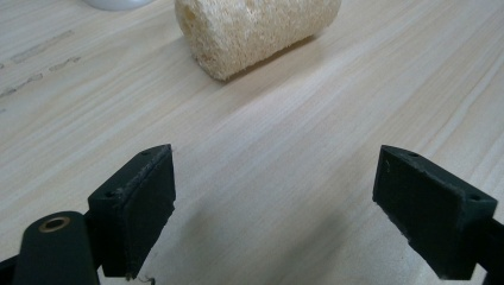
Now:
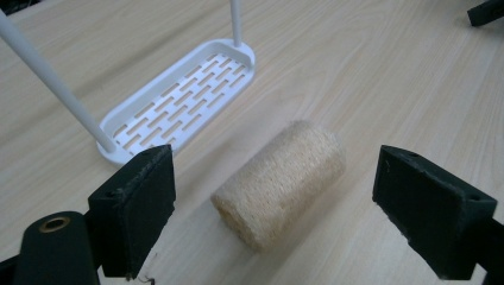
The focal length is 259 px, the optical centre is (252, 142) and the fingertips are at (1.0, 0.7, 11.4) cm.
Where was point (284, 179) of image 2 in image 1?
out of view
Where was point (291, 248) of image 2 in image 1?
[262, 90]
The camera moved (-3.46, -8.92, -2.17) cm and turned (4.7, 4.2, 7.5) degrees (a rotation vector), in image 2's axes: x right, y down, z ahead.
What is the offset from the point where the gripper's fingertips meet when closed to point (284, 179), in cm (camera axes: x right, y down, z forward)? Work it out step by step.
Same point in image 1: out of view, so can't triangulate
Estimated depth ≈ 14.9 cm
Right of the camera = (x − centre x) × depth / focal length = (284 − 252) × 14.9 / 259 = 1.8 cm
Down from the camera = (y − centre y) × depth / focal length = (179 − 142) × 14.9 / 259 = 2.1 cm
From the fingertips = (right, down, depth) − fingertips = (1.8, 2.1, 14.9) − (1.0, 0.7, 11.4) = (0.8, 1.4, 3.5) cm
Would closing now pinch that exact spot? no
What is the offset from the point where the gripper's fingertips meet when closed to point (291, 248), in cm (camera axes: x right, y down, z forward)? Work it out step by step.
Same point in image 1: (262, 90)
Lens distortion: small
Corrected for the turn = (262, 90) rotated by (-4.7, -4.2, -7.5) degrees = (238, 112)
Shift in y = 112 − 248 = -136 px
Pixels from centre = 112 − 142 = -30 px
Depth = (focal length × move down − pixels from centre × move ahead) / shift = (259 × (-8.92) − (-30) × (-2.17)) / (-136) = (-2310.28 − 65.1) / (-136) = -2375.38 / (-136) = 17.5 cm
Right of the camera = (x − centre x) × depth / focal length = (291 − 252) × 17.5 / 259 = 2.6 cm
Down from the camera = (y − centre y) × depth / focal length = (248 − 142) × 17.5 / 259 = 7.2 cm
From the fingertips = (right, down, depth) − fingertips = (2.6, 7.2, 17.5) − (1.0, 0.7, 11.4) = (1.6, 6.5, 6.1) cm
Would closing now pinch that exact spot? no
